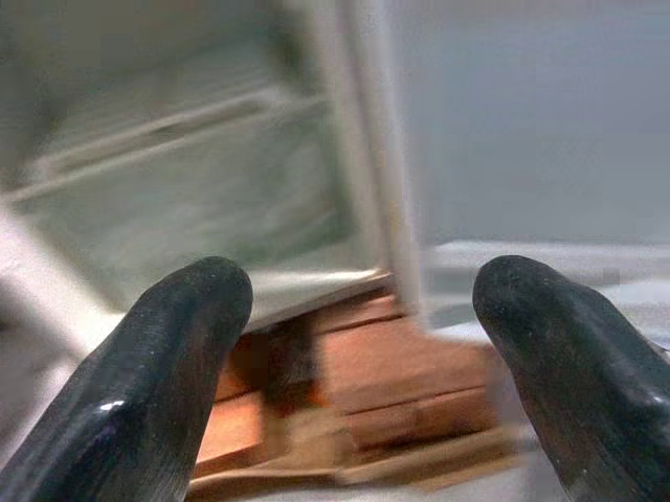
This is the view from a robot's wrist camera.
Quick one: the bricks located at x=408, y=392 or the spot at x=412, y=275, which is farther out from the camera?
the bricks located at x=408, y=392
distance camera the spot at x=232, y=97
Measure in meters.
0.452 m
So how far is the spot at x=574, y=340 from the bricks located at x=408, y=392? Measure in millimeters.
486 mm
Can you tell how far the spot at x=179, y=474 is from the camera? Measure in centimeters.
6.9 cm
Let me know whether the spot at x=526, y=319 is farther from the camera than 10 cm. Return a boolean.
false
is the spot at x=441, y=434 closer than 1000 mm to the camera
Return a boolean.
true
